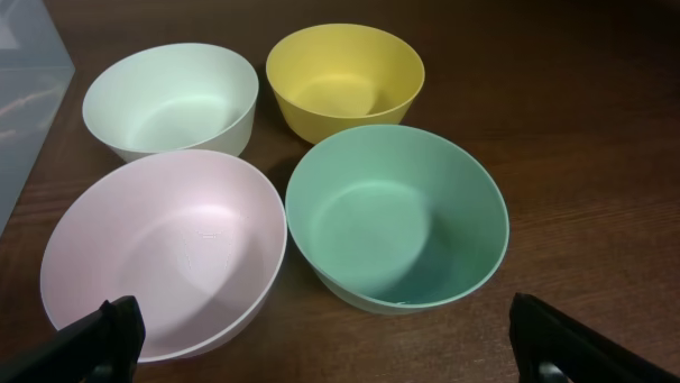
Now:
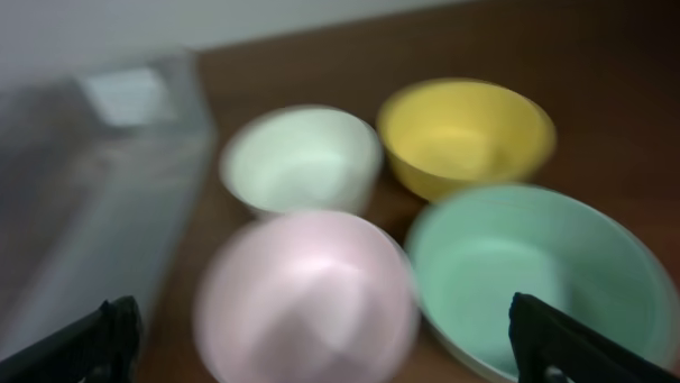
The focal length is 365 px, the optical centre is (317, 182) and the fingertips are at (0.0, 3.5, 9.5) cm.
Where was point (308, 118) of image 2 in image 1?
[185, 53]
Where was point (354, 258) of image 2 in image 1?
[232, 202]
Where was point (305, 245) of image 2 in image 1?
[178, 189]
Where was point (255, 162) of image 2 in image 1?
[121, 100]
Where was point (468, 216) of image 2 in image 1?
[348, 155]
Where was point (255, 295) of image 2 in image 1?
[120, 246]
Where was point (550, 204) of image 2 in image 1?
[422, 142]
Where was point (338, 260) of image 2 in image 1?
[215, 203]
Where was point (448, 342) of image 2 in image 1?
[324, 277]
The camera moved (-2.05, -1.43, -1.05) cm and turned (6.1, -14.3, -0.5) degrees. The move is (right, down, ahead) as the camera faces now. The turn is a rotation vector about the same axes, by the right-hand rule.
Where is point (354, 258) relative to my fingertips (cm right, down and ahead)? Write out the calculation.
Match in image 1: (232, 202)
Lens distortion: small
Corrected for the turn = (232, 202) rotated by (-6.1, 14.3, 0.5) degrees = (324, 240)
Parallax in x = 324 - 354 = -30 px
Pixels from centre = 324 - 317 = 7 px
Depth = (focal length · move right - pixels from centre · move ahead) / parallax = (365 · (-2.05) - 7 · (-1.05)) / (-30) = (-748.25 - (-7.35)) / (-30) = -740.9 / (-30) = 24.7 cm
Right of the camera = (x - centre x) · depth / focal length = (354 - 317) · 24.7 / 365 = 2.5 cm
Down from the camera = (y - centre y) · depth / focal length = (258 - 182) · 24.7 / 365 = 5.1 cm
From the fingertips = (right, down, depth) - fingertips = (2.5, 5.1, 24.7) - (0.0, 3.5, 9.5) = (2.5, 1.6, 15.2) cm
Would the fingertips close on that exact spot? no
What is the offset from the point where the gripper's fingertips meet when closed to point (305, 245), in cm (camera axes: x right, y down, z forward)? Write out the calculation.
Match in image 1: (178, 189)
Lens distortion: small
Corrected for the turn = (178, 189) rotated by (-6.1, 14.3, 0.5) degrees = (274, 226)
Parallax in x = 274 - 305 = -31 px
Pixels from centre = 274 - 317 = -43 px
Depth = (focal length · move right - pixels from centre · move ahead) / parallax = (365 · (-2.05) - (-43) · (-1.05)) / (-31) = (-748.25 - 45.15) / (-31) = -793.4 / (-31) = 25.6 cm
Right of the camera = (x - centre x) · depth / focal length = (305 - 317) · 25.6 / 365 = -0.8 cm
Down from the camera = (y - centre y) · depth / focal length = (245 - 182) · 25.6 / 365 = 4.4 cm
From the fingertips = (right, down, depth) - fingertips = (-0.8, 4.4, 25.6) - (0.0, 3.5, 9.5) = (-0.8, 0.9, 16.1) cm
Would the fingertips close on that exact spot? no
